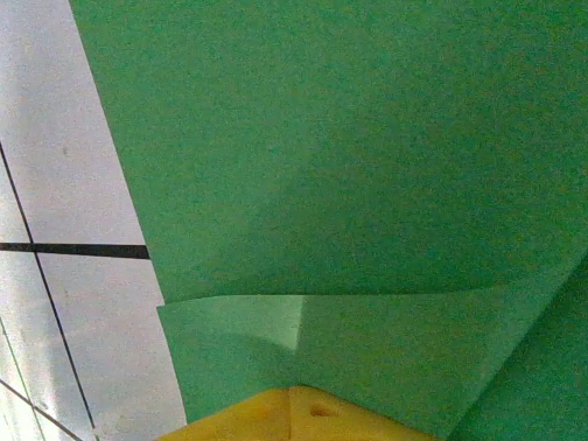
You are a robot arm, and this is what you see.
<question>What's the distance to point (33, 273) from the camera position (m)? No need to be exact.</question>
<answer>Point (33, 273) is at a depth of 0.19 meters.</answer>
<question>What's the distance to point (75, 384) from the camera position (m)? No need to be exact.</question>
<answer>Point (75, 384) is at a depth of 0.20 meters.</answer>
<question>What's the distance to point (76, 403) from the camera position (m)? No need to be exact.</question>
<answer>Point (76, 403) is at a depth of 0.20 meters.</answer>
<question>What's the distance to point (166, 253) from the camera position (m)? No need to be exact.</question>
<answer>Point (166, 253) is at a depth of 0.11 meters.</answer>
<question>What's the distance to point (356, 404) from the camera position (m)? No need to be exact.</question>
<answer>Point (356, 404) is at a depth of 0.08 meters.</answer>
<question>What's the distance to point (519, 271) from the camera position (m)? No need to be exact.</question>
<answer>Point (519, 271) is at a depth of 0.06 meters.</answer>
